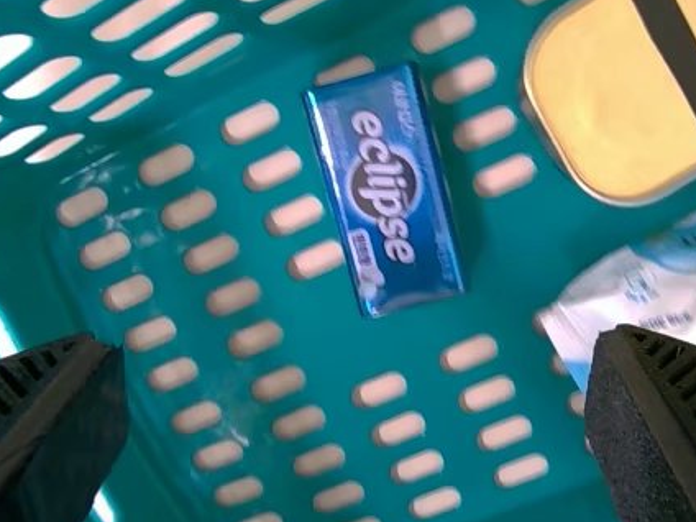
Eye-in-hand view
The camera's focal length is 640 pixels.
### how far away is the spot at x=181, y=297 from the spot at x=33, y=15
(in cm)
It's about 12.6 centimetres.

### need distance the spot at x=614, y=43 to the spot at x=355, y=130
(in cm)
My estimate is 8.2 centimetres.

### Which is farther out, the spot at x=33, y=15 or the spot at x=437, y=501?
The spot at x=437, y=501.

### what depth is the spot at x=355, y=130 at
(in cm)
Looks like 20.9 centimetres.

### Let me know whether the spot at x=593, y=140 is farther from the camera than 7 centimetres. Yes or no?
yes

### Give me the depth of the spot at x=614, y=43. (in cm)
I'd say 16.7 centimetres.

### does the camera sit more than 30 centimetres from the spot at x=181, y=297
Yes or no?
no

